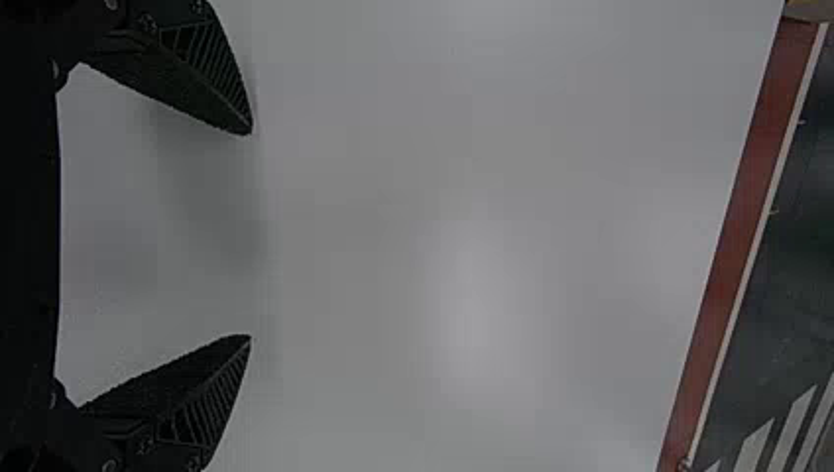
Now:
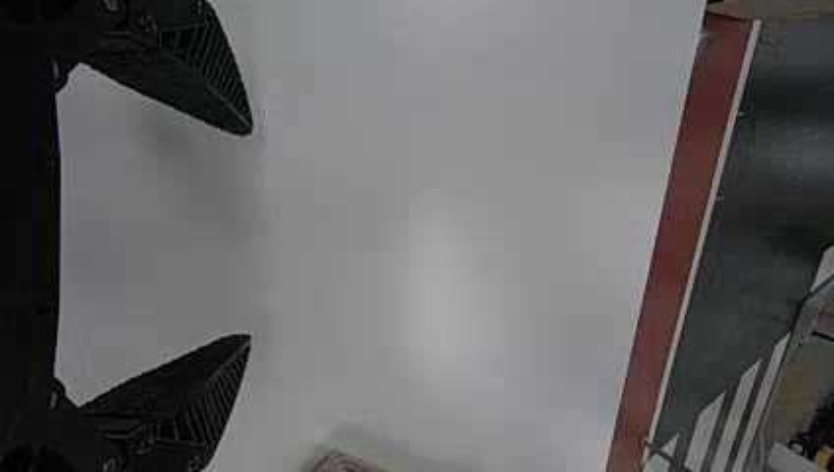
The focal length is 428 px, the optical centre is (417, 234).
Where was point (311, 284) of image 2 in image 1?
[365, 280]
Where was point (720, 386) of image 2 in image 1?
[769, 412]
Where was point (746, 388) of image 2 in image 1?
[797, 417]
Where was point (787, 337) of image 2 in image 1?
out of view
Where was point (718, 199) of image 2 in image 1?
[773, 213]
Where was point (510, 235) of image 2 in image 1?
[566, 239]
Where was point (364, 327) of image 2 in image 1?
[415, 327]
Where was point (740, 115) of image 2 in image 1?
[801, 123]
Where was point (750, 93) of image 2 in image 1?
[813, 100]
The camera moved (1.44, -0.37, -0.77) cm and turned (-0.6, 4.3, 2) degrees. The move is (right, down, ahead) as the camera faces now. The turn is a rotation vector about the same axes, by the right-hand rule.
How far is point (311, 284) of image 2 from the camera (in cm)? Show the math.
Same point in image 1: (365, 280)
Lens distortion: small
Corrected for the turn = (365, 280) rotated by (0.6, -4.3, -2) degrees = (334, 278)
Parallax in x = 334 - 311 = 23 px
Pixels from centre = 334 - 417 = -83 px
Depth = (focal length * move right - pixels from centre * move ahead) / parallax = (428 * 1.44 - (-83) * (-0.77)) / 23 = (616.32 - 63.91) / 23 = 552.41 / 23 = 24.0 cm
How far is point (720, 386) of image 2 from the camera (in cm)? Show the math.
Same point in image 1: (769, 412)
Lens distortion: small
Corrected for the turn = (769, 412) rotated by (0.6, -4.3, -2) degrees = (722, 386)
Parallax in x = 722 - 720 = 2 px, too small to triangulate
Estimated depth: about 388.5 cm
